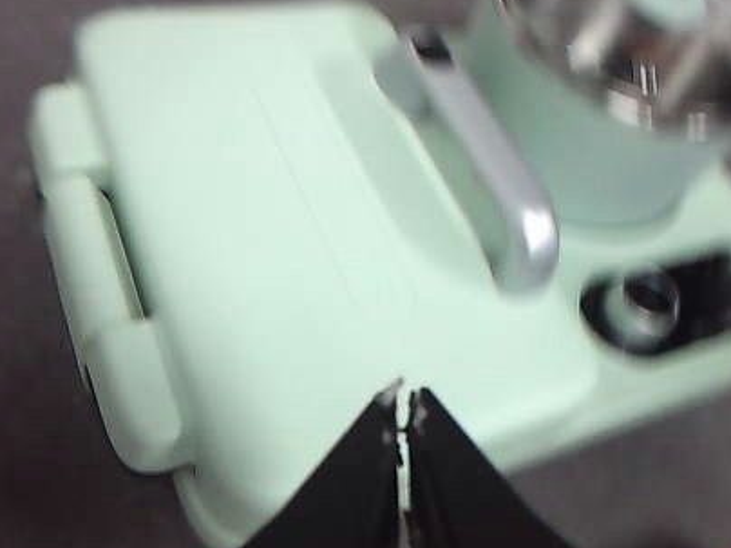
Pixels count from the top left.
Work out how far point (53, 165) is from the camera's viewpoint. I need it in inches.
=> approximately 13.6 in
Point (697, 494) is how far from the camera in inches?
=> approximately 16.4 in
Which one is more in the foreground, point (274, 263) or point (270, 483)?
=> point (270, 483)
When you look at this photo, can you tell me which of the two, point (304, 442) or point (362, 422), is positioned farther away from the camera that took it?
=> point (304, 442)
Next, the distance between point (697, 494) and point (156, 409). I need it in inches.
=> approximately 10.9 in
